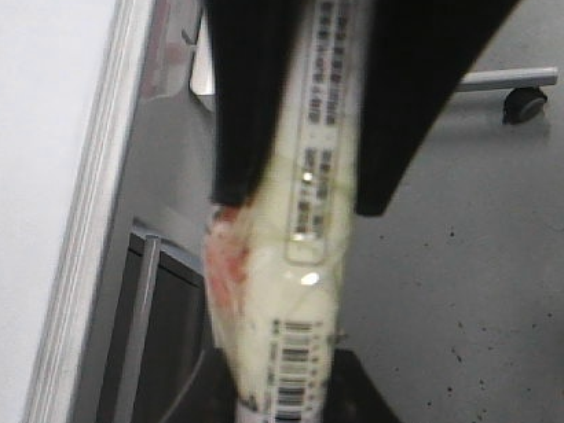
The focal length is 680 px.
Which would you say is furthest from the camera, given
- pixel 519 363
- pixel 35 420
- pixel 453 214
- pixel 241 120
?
pixel 453 214

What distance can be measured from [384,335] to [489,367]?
0.527ft

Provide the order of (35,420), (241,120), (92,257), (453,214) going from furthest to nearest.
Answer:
(453,214), (92,257), (35,420), (241,120)

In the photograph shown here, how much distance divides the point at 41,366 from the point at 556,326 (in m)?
0.89

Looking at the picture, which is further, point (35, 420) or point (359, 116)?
point (35, 420)

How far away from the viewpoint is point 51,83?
0.30 meters

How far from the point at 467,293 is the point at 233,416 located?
1011 millimetres

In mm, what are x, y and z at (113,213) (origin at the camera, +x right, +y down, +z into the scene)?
(-75, 1, 303)

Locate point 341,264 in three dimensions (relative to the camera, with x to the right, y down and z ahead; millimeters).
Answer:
(9, 8, 100)

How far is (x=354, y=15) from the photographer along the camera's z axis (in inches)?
3.63

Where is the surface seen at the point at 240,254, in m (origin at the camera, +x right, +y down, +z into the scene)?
(-0.006, 0.006, 0.100)

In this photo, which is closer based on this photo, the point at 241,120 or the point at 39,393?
the point at 241,120

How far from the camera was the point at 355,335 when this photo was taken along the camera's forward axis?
108.4 centimetres

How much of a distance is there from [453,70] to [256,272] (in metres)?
0.04

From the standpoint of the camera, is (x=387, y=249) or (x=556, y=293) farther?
(x=387, y=249)

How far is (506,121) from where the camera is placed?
1131 millimetres

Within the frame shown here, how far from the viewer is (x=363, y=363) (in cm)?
106.4

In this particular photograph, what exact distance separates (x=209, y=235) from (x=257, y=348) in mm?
20

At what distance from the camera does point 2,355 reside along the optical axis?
26.8 cm

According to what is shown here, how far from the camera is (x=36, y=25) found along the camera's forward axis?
301 mm

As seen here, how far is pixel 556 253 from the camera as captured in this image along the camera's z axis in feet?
3.40

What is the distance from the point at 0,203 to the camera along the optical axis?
278mm

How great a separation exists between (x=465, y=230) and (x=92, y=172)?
87.6 cm
